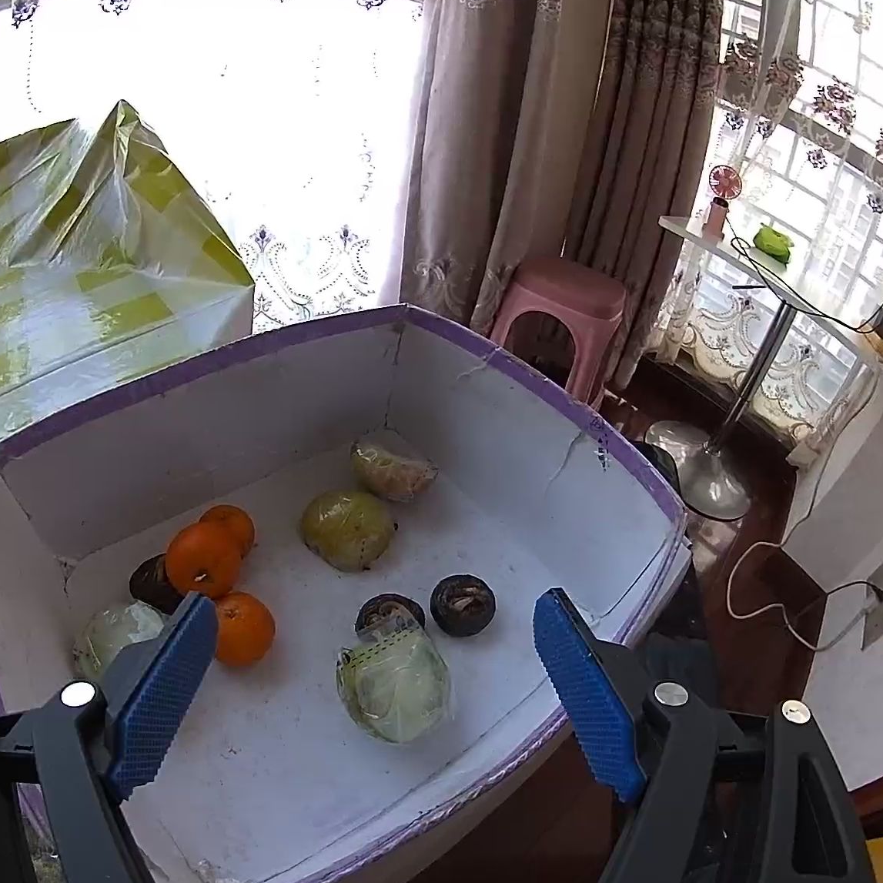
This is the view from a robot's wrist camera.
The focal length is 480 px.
Which is the far one, the pink stool near (577,296) or the purple-edged white box near (274,799)?
A. the pink stool
B. the purple-edged white box
A. the pink stool
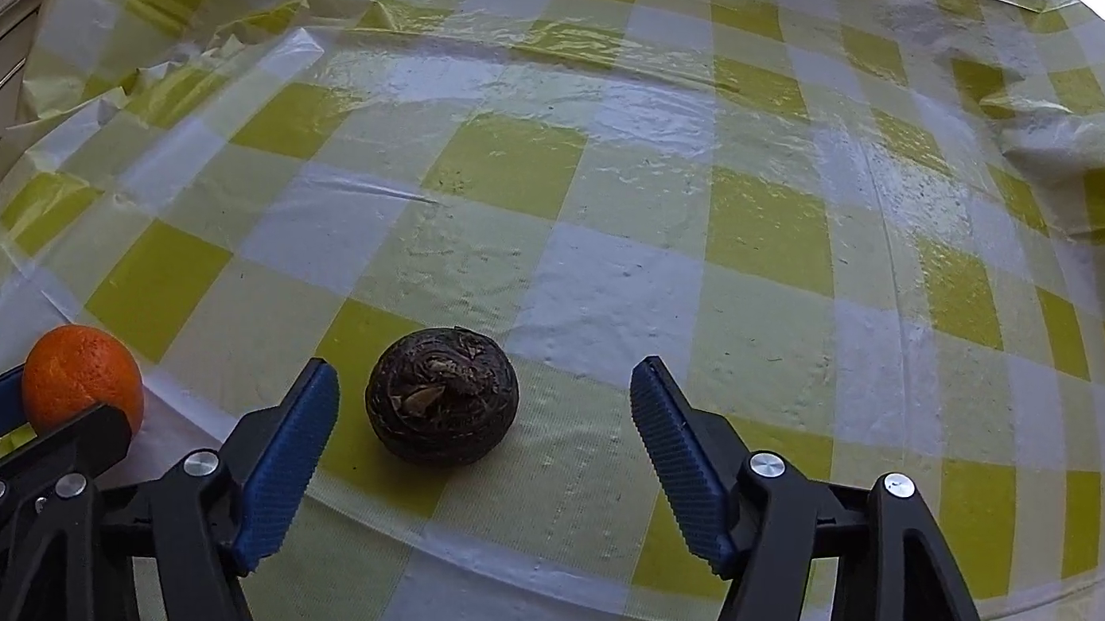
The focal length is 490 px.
Which is the far one, the striped cloth near (599,82) or the dark round fruit near (444,387)?
A. the dark round fruit
B. the striped cloth
B. the striped cloth
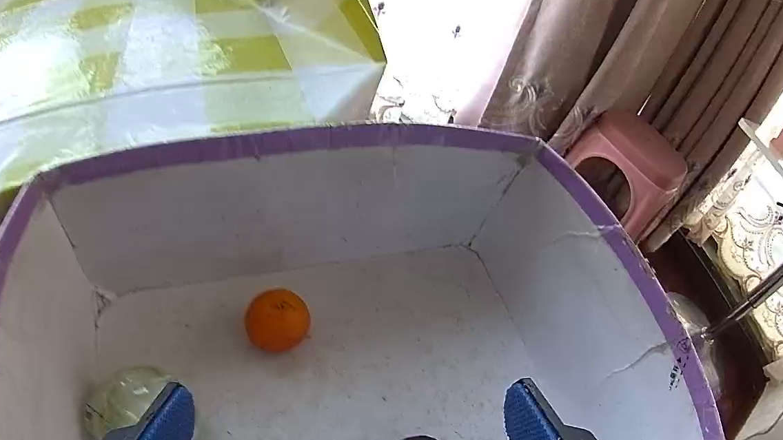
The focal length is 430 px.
Which is the far one, the orange near (278,318) or the pink stool near (649,163)?
A. the pink stool
B. the orange
A. the pink stool
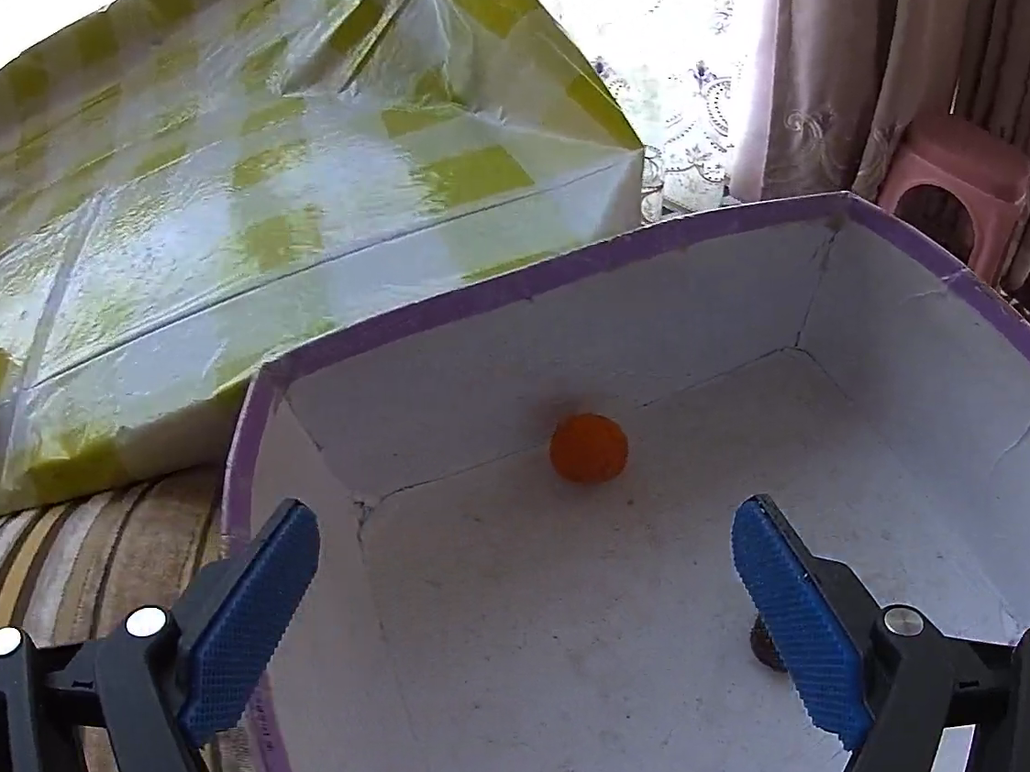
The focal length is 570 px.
Which is the far one, the pink stool near (948,153) or the orange near (587,447)?
A. the pink stool
B. the orange
A. the pink stool
